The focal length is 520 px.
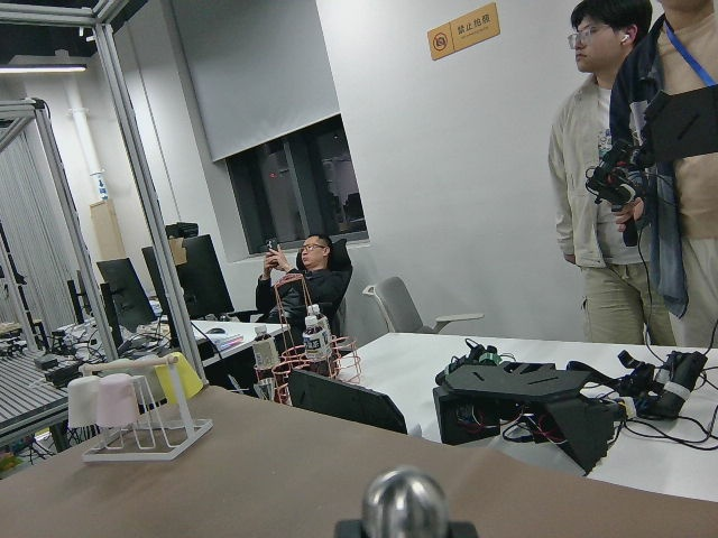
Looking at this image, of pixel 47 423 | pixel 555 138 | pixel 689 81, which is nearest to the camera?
pixel 689 81

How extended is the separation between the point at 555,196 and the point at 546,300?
843 millimetres

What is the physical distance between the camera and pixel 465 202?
287.6cm

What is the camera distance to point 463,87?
8.917 ft

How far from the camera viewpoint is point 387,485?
0.146 meters

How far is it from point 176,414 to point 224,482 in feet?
1.252

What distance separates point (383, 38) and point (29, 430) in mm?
2562

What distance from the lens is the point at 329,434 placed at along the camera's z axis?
909 mm

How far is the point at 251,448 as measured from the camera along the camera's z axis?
36.16 inches

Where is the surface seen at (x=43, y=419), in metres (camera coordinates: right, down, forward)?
(-0.965, 0.465, 1.574)

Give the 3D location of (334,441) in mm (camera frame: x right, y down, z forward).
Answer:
(-43, 295, 880)

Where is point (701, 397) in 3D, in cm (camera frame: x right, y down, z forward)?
(62.8, 24.0, 95.0)

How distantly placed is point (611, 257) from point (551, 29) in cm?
120.2

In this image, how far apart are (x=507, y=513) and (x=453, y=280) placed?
8.169 ft

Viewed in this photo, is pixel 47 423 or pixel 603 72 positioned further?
pixel 603 72

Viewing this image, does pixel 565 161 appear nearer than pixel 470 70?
Yes

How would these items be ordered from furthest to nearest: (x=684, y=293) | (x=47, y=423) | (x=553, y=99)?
(x=553, y=99)
(x=47, y=423)
(x=684, y=293)

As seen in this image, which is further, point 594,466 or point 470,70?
point 470,70

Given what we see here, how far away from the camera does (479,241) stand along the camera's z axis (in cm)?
287.8

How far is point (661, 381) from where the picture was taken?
3.052 feet

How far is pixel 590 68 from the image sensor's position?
67.48 inches

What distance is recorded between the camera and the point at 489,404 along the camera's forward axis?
0.958 meters

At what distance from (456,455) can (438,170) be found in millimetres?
2365
